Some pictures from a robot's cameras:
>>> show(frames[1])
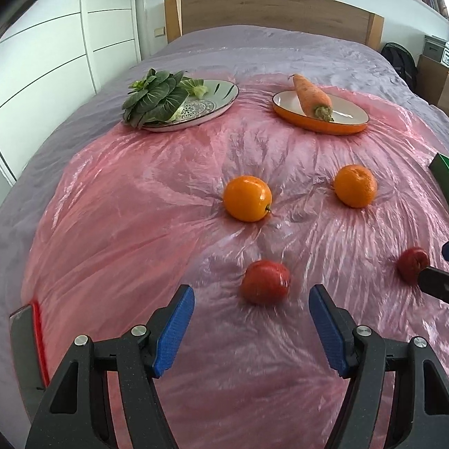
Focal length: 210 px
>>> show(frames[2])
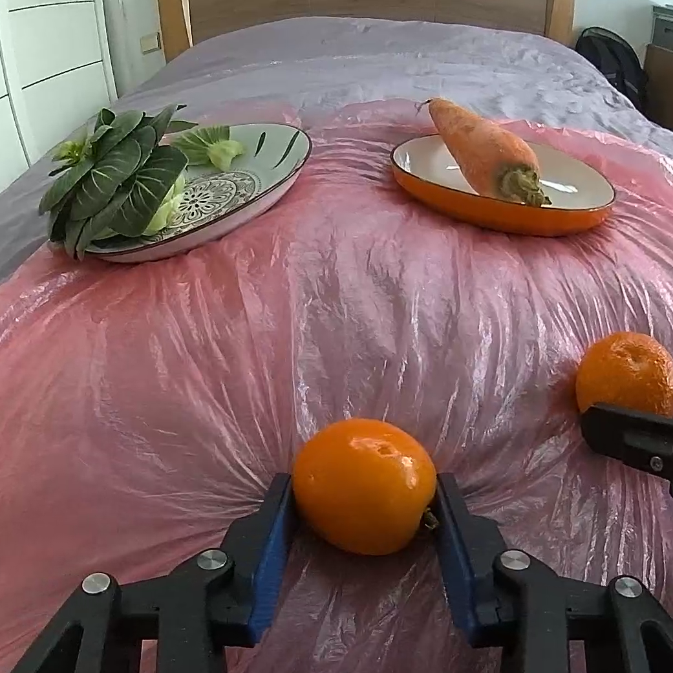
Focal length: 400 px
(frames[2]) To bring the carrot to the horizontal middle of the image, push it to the left.
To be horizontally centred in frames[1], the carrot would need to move left.
